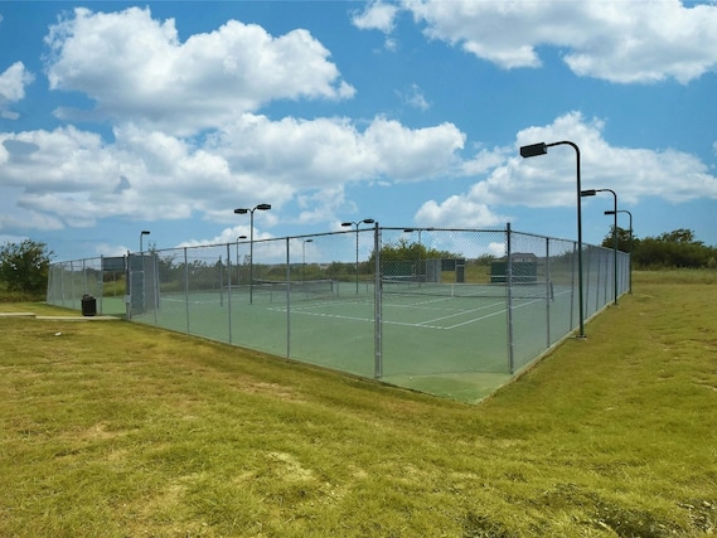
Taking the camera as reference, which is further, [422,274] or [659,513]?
[422,274]

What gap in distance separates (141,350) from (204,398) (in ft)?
16.3

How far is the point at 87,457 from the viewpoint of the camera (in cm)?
444

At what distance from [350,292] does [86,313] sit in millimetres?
12438

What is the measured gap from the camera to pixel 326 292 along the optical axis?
78.9 feet

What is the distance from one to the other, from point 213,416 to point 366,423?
1711 mm

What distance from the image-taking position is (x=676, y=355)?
912 cm

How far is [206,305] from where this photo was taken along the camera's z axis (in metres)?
19.3

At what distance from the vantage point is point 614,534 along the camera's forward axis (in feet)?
10.4

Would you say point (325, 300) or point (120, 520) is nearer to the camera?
point (120, 520)

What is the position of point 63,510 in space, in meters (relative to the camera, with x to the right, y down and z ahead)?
(-2.09, 1.71, 3.52)

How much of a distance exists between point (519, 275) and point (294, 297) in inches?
579

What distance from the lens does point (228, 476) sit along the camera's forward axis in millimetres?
3964

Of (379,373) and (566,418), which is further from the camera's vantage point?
(379,373)

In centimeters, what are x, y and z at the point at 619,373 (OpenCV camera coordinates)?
(421, 169, 814)

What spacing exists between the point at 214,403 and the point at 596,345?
825cm

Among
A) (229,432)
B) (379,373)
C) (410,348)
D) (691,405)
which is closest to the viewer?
(229,432)

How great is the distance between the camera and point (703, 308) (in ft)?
55.7

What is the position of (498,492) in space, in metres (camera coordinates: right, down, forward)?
(1.05, 1.68, 3.78)

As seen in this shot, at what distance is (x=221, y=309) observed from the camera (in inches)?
741

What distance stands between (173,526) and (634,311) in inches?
707

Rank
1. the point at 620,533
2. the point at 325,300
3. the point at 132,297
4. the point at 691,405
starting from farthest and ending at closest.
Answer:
the point at 325,300
the point at 132,297
the point at 691,405
the point at 620,533

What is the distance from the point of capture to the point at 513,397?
685 cm
